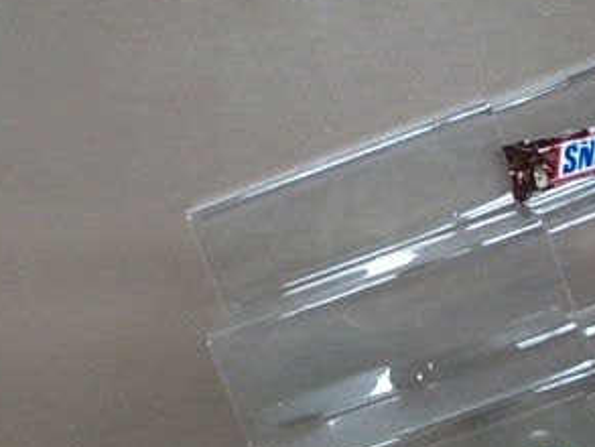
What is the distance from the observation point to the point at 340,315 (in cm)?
56.1

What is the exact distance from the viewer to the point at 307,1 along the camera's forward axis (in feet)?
1.839

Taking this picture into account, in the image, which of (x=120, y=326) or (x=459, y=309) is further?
(x=120, y=326)

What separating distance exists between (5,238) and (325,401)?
257mm

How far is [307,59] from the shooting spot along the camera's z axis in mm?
565

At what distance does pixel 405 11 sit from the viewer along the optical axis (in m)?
0.553

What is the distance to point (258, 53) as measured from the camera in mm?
568

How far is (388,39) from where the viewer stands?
0.557 meters

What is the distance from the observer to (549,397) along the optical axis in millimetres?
455

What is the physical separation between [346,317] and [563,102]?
0.700 ft

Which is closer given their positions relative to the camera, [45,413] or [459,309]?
[459,309]

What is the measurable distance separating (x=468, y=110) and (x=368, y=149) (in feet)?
0.245

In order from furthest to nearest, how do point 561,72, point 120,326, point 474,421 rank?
point 120,326
point 561,72
point 474,421

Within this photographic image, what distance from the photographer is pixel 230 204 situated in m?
0.580

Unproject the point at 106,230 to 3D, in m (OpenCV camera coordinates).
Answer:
(-0.135, 0.005, 0.597)

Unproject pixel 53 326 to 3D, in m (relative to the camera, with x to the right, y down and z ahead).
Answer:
(-0.175, 0.075, 0.611)

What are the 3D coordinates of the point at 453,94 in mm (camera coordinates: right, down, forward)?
(109, -90, 556)

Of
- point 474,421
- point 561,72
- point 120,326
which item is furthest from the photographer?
point 120,326

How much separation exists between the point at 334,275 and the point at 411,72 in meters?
0.153

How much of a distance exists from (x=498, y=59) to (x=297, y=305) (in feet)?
0.731

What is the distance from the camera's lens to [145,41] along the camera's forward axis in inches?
22.69

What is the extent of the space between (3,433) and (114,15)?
31.6 centimetres

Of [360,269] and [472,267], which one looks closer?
[472,267]
